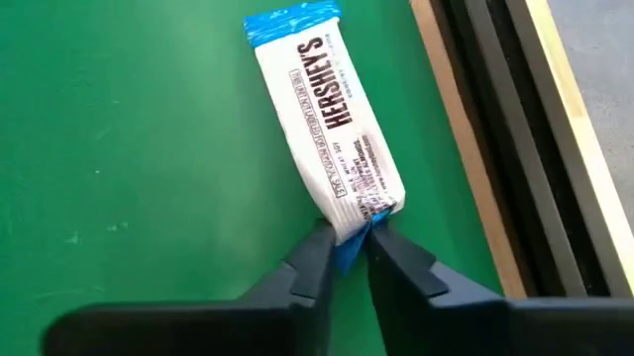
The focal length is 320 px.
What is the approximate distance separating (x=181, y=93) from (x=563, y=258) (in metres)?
0.128

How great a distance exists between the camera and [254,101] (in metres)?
0.107

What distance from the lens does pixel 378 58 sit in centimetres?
11.0

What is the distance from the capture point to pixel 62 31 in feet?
0.349

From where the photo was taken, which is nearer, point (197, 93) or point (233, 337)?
point (233, 337)

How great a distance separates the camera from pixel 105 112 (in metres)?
0.105

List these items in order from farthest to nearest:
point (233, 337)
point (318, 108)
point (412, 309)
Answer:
point (318, 108), point (412, 309), point (233, 337)

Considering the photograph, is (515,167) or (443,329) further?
(515,167)

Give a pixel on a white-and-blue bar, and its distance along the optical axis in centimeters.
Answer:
(329, 123), 9.6 centimeters

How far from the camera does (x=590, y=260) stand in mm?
93

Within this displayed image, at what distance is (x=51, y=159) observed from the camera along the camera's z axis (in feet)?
0.336

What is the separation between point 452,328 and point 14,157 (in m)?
0.133

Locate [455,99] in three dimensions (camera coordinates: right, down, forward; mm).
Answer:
(44, -26, 107)

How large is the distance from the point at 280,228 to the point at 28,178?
0.082m

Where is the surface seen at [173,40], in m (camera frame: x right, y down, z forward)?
(-0.050, -0.047, 0.107)

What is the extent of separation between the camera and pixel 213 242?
0.336 feet

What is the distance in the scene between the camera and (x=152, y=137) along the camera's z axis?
0.104m
